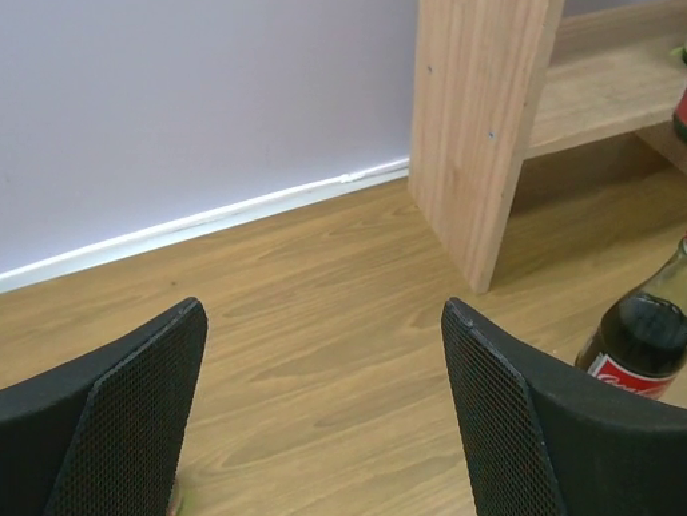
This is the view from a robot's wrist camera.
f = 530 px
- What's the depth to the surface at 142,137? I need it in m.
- About 0.620 metres
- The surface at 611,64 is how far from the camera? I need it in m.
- About 0.546 metres
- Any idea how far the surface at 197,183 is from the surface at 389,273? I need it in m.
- About 0.283 metres
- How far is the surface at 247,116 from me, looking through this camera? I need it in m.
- About 0.652 metres
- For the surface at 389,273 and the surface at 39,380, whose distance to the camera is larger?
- The surface at 389,273
